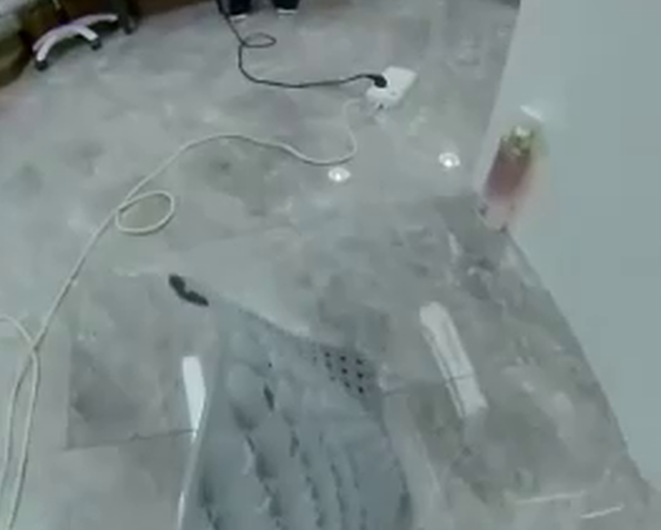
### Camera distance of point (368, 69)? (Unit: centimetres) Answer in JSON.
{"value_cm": 130.9}

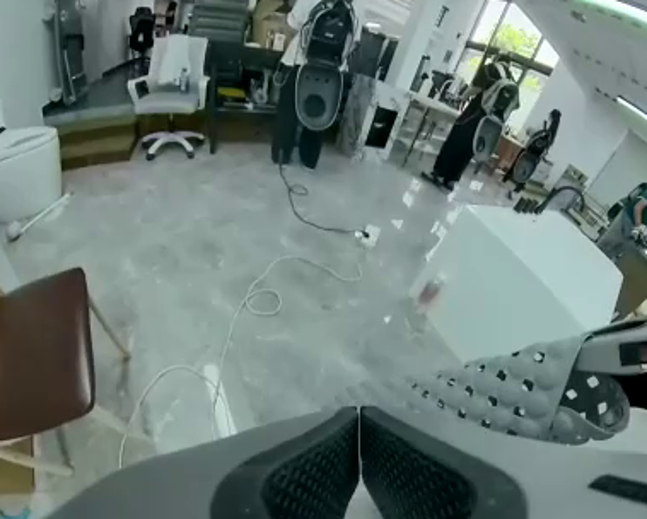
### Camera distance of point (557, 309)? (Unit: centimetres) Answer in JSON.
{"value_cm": 67.4}

